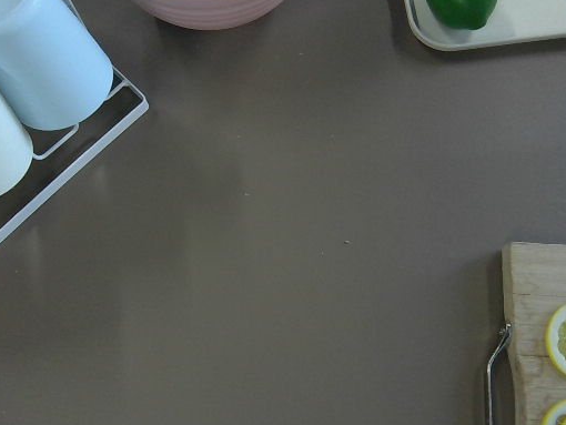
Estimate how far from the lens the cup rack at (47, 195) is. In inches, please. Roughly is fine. 16 inches
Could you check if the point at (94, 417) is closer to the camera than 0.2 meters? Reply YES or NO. NO
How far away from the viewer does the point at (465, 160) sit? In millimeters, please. 437 millimeters
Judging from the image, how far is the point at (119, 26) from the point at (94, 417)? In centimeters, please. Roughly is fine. 33 centimeters
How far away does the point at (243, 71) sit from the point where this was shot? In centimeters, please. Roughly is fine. 45 centimeters
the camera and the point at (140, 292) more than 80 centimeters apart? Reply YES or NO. NO
